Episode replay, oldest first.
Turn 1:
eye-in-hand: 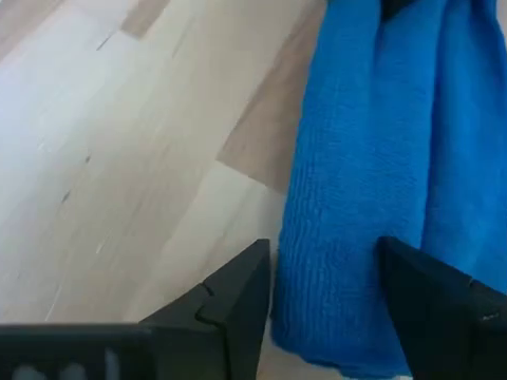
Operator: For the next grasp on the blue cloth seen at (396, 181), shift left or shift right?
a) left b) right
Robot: b
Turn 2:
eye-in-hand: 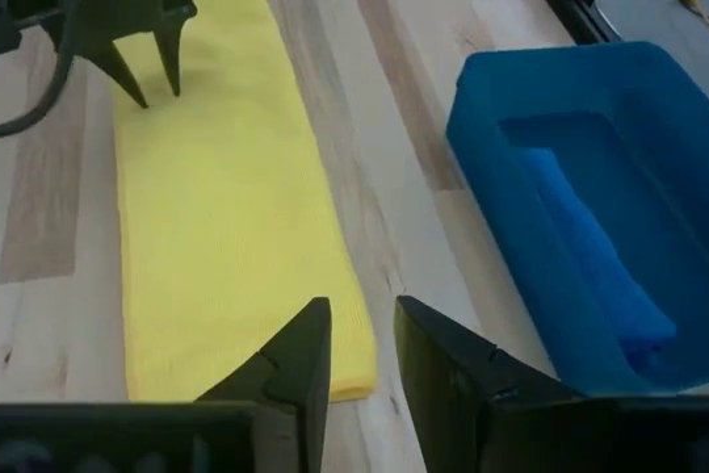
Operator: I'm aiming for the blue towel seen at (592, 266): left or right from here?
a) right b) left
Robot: a
